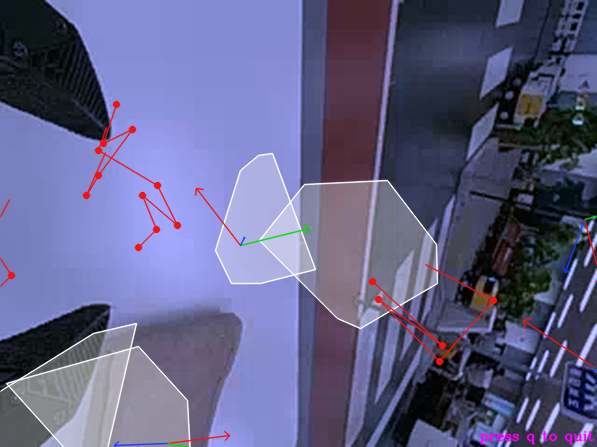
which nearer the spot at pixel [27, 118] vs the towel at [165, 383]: The spot at pixel [27, 118]
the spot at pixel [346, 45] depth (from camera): 2.2 m
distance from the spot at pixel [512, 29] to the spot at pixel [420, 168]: 4.0 m
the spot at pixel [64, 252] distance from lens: 0.3 m
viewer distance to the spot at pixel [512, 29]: 6.5 m
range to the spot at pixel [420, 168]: 4.2 m
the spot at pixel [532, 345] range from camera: 10.7 m
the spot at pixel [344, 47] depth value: 2.2 m
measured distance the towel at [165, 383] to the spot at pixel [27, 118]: 0.3 m
